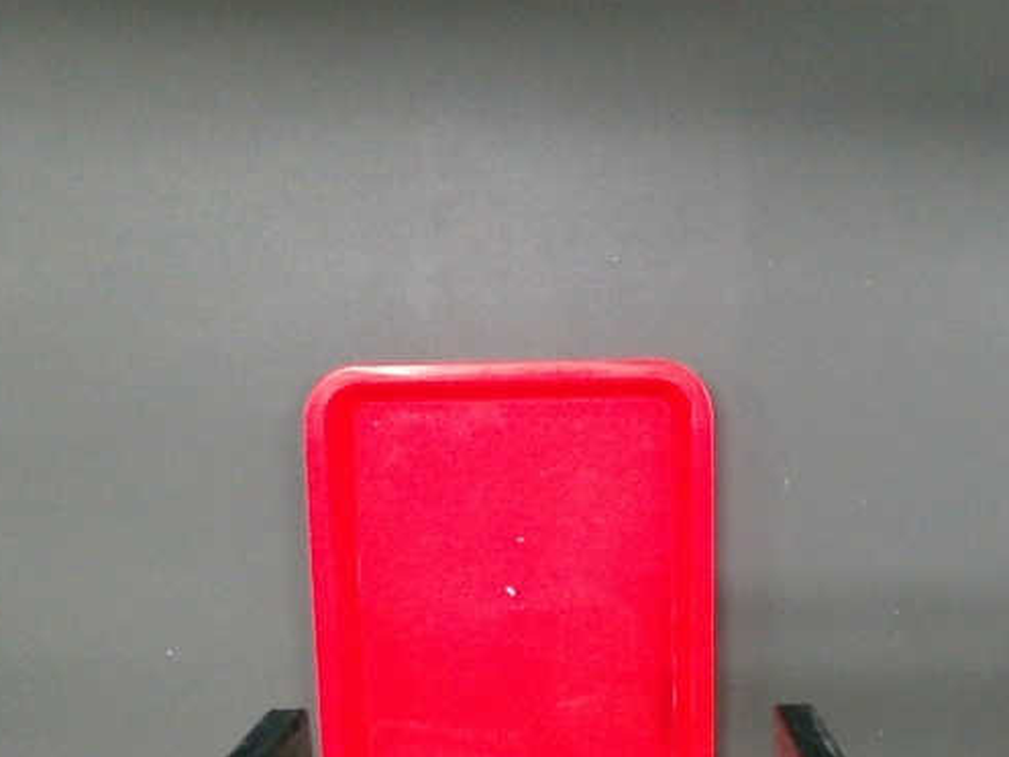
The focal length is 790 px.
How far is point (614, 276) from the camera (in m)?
0.525
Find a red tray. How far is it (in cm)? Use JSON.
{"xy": [510, 513], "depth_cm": 54.0}
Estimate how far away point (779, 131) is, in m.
0.513
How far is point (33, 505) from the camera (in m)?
0.553
